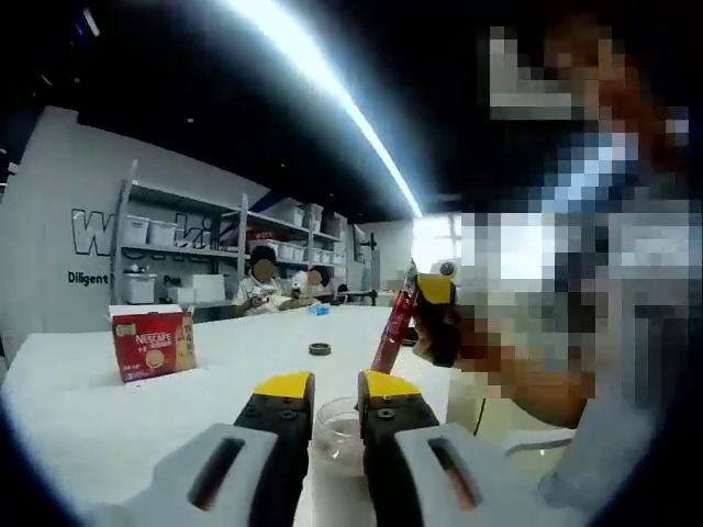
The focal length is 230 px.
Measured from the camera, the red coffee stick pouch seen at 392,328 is 19 cm away.
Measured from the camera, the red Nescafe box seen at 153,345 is 41 cm away.
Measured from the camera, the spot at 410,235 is 501 cm away.
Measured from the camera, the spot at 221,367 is 57 cm away.
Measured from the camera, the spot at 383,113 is 218 cm away.
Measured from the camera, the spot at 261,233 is 356 cm away.
